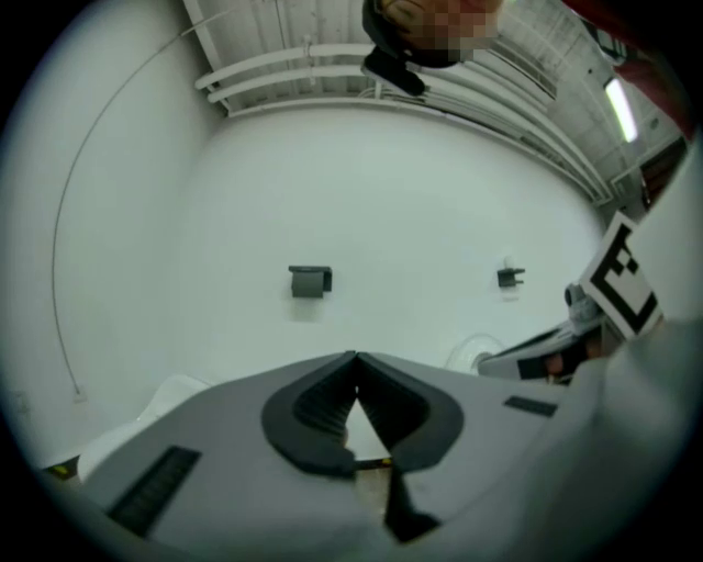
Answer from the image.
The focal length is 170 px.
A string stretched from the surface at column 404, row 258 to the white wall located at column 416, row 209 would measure 30.9 cm.
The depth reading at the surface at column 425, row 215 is 84.7 cm.
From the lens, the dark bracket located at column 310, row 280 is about 65.6 cm away.
